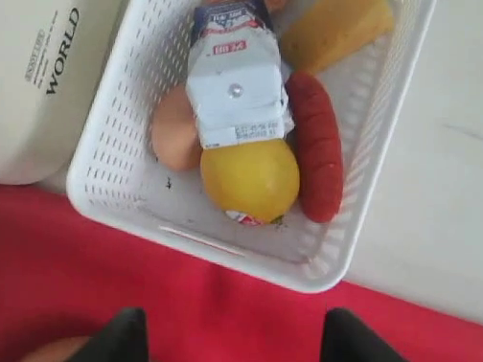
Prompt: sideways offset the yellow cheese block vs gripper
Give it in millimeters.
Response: Right 61mm.

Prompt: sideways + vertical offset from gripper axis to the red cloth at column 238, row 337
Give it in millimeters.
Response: Right 4mm, down 108mm.

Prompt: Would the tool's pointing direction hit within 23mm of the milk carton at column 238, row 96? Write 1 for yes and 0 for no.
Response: 0

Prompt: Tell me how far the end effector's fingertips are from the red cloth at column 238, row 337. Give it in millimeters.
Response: 188mm.

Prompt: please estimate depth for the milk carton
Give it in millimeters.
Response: 228mm.

